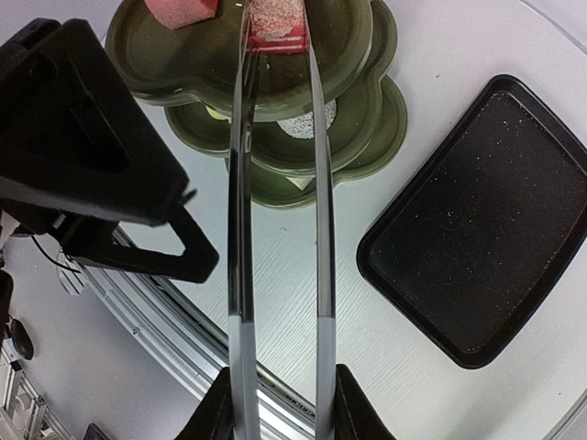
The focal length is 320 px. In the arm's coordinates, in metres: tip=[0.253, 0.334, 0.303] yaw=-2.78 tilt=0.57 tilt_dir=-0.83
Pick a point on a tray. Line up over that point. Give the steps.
Tray: pixel (477, 229)
Spot straight below the gripper: (342, 275)
Offset right in the picture ≈ 0.178 m
Offset up in the picture ≈ 0.052 m
Picture right, in the arm's axes = (cos(yaw), sin(yaw)) = (cos(-2.78), sin(-2.78)) = (-0.935, -0.354)
Picture up, in the arm's axes = (-sin(yaw), cos(yaw)) = (0.354, -0.935)
Move = offset right × picture right + offset up × picture up = 0.178 × (-0.935, -0.354) + 0.052 × (0.354, -0.935) = (-0.148, -0.112) m
Goal = tip + move = (0.253, 0.334) + (-0.148, -0.112) = (0.105, 0.222) m
Length of the move = √((-0.148)² + (-0.112)²) = 0.186 m
Lined up to begin with (within 0.02 m)? 0.186 ≥ 0.02, so no
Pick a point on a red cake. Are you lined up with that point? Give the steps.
Red cake: pixel (275, 23)
Spot straight below the gripper: (342, 275)
Offset right in the picture ≈ -0.010 m
Offset up in the picture ≈ 0.151 m
Picture right, in the arm's axes = (cos(yaw), sin(yaw)) = (cos(-2.78), sin(-2.78)) = (-0.935, -0.354)
Picture up, in the arm's axes = (-sin(yaw), cos(yaw)) = (0.354, -0.935)
Move = offset right × picture right + offset up × picture up = -0.010 × (-0.935, -0.354) + 0.151 × (0.354, -0.935) = (0.063, -0.138) m
Goal = tip + move = (0.253, 0.334) + (0.063, -0.138) = (0.316, 0.196) m
Length of the move = √(0.063² + (-0.138)²) = 0.152 m
Lined up (within 0.02 m)? 0.152 ≥ 0.02, so no
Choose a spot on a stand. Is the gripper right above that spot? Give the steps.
Stand: pixel (344, 55)
Spot straight below the gripper: (342, 275)
Offset right in the picture ≈ 0.022 m
Offset up in the picture ≈ 0.146 m
Picture right, in the arm's axes = (cos(yaw), sin(yaw)) = (cos(-2.78), sin(-2.78)) = (-0.935, -0.354)
Picture up, in the arm's axes = (-sin(yaw), cos(yaw)) = (0.354, -0.935)
Move = offset right × picture right + offset up × picture up = 0.022 × (-0.935, -0.354) + 0.146 × (0.354, -0.935) = (0.031, -0.144) m
Goal = tip + move = (0.253, 0.334) + (0.031, -0.144) = (0.284, 0.190) m
Length of the move = √(0.031² + (-0.144)²) = 0.147 m
Lined up (within 0.02 m)? 0.147 ≥ 0.02, so no
